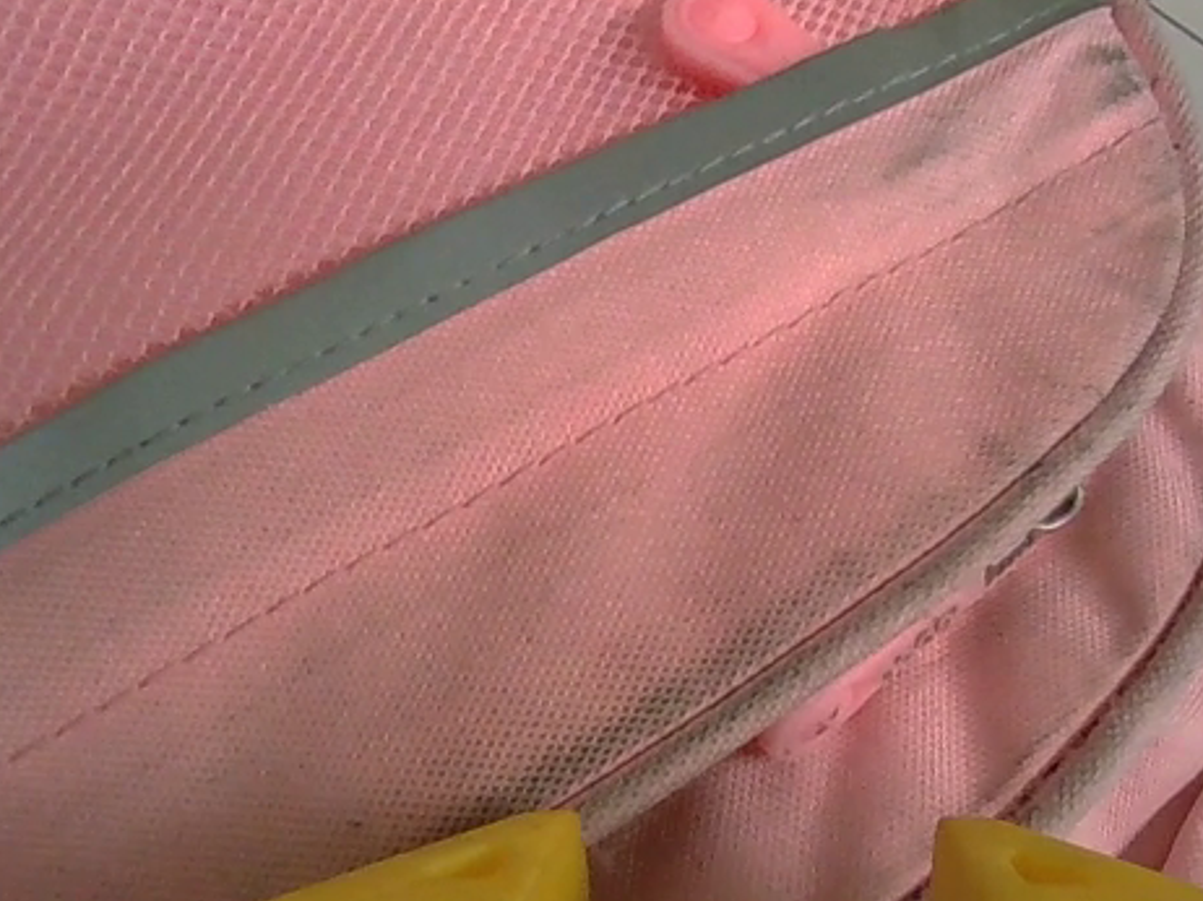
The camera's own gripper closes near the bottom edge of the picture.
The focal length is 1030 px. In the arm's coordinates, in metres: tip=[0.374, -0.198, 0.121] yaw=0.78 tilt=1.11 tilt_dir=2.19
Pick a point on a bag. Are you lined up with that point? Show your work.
Bag: at (568, 384)
Spot straight below the gripper: (723, 899)
Error right in the image ≈ -0.024 m
Error up in the image ≈ 0.044 m
Image right, in the arm's axes = (cos(yaw), sin(yaw)) = (cos(0.78), sin(0.78)) = (0.711, 0.703)
Image up, in the arm's axes = (-sin(yaw), cos(yaw)) = (-0.703, 0.711)
Move = error right * image right + error up * image up = -0.024 * (0.711, 0.703) + 0.044 * (-0.703, 0.711) = (-0.048, 0.014) m
Goal = tip + move = (0.374, -0.198) + (-0.048, 0.014) = (0.326, -0.184) m
Distance to move = sqrt((-0.048)^2 + 0.014^2) = 0.050 m
Lined up (within 0.02 m)? 0.050 >= 0.02, so no
